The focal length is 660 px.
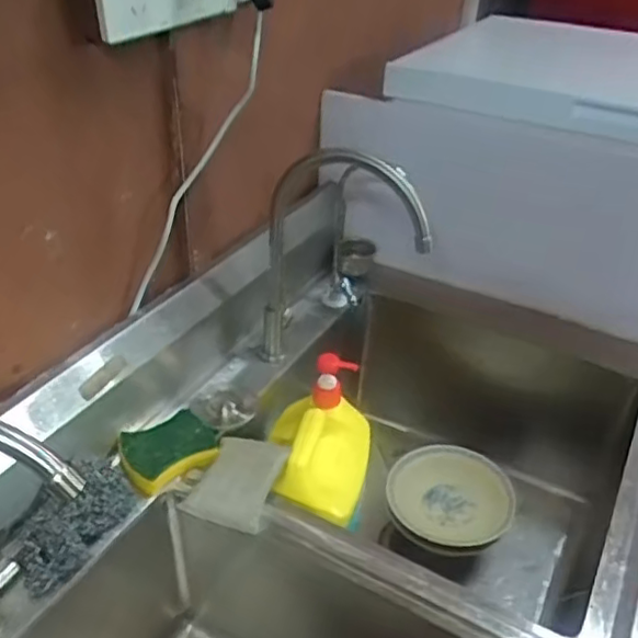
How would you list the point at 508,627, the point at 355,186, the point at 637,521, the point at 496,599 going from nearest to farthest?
the point at 508,627 → the point at 637,521 → the point at 496,599 → the point at 355,186

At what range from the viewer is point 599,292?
148.4cm

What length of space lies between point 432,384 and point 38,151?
29.12 inches

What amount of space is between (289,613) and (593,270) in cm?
100.2

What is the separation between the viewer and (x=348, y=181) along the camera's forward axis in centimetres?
110.5

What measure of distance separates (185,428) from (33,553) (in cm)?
21.9

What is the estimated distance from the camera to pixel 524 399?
3.636ft

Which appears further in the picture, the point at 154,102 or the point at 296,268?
the point at 296,268

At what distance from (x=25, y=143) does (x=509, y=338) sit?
71.8cm

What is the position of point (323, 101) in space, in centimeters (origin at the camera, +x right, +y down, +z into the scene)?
(0.9, -38.5, 117.6)

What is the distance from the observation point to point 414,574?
66.8 centimetres

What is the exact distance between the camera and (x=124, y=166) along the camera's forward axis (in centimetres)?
74.5

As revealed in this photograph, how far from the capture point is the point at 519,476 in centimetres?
111.3

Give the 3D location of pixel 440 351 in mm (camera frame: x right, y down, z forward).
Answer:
(202, 54, 1106)

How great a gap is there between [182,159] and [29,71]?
232 millimetres

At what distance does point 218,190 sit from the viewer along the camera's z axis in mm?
926

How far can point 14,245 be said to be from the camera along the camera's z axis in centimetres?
67.2

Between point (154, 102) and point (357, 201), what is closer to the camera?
point (154, 102)

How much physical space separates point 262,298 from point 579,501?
599 mm

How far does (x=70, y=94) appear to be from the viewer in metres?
0.666

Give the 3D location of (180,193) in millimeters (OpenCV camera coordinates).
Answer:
(-177, -161, 850)

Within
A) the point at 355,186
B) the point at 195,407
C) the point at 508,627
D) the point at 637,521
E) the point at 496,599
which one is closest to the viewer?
the point at 508,627

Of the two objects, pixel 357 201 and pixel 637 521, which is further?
pixel 357 201
